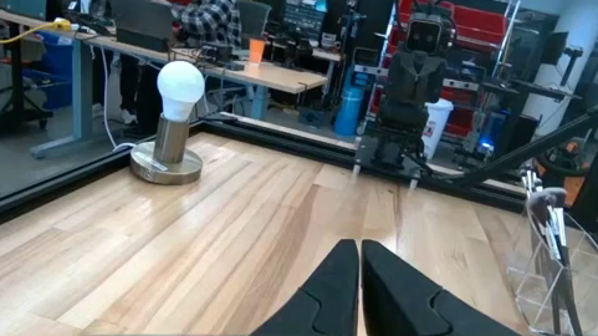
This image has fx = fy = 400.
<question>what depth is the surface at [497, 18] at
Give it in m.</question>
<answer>3.675 meters</answer>
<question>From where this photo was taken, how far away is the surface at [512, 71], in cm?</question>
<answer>365.6 centimeters</answer>
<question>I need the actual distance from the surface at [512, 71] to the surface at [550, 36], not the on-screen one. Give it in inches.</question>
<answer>16.7 inches</answer>
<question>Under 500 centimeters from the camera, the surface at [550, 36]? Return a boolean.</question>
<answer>true</answer>
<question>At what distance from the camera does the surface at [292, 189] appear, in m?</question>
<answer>0.612 meters</answer>
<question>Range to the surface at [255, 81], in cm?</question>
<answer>197.3 centimeters</answer>
